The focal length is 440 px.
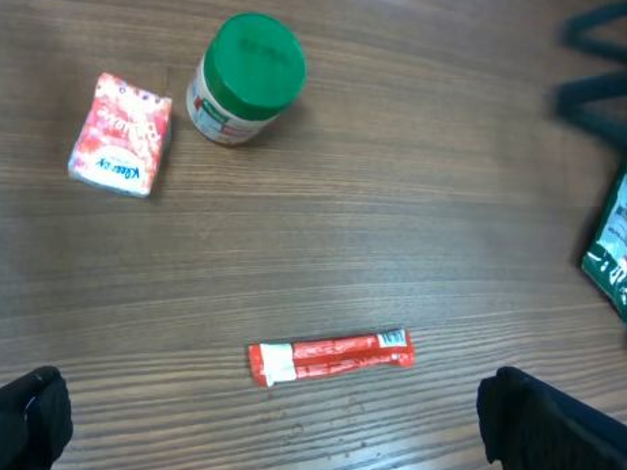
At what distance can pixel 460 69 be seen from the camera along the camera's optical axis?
0.496 m

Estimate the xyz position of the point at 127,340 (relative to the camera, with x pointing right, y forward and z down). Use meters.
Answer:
(-0.133, 0.304, 0.075)

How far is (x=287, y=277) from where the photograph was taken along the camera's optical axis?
368mm

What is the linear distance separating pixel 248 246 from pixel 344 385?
146 millimetres

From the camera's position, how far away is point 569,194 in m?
0.558

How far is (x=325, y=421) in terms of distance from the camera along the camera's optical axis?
0.369 meters

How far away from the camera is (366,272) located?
406mm

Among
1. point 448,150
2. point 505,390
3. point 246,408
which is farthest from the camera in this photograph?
point 448,150

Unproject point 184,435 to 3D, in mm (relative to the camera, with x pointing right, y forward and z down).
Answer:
(-94, 315, 147)

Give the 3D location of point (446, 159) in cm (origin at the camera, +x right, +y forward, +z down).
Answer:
(13.8, 46.9, -7.9)

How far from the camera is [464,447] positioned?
43.5 centimetres

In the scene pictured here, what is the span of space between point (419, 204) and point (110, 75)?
0.979 feet

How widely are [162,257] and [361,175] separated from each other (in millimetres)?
196

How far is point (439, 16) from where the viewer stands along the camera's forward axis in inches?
19.34

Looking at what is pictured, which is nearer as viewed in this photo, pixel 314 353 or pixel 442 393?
pixel 314 353

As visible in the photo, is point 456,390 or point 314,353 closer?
point 314,353

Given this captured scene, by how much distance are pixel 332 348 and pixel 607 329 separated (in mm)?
393

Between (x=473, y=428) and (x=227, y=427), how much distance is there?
0.253 meters

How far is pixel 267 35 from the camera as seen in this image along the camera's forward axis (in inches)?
11.46

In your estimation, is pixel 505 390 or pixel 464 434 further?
pixel 464 434

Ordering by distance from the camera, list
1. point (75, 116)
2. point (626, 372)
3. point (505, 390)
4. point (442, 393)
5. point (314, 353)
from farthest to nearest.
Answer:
point (626, 372) > point (442, 393) > point (314, 353) > point (75, 116) > point (505, 390)

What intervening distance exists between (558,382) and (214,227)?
424mm

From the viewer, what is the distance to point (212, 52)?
0.903 ft
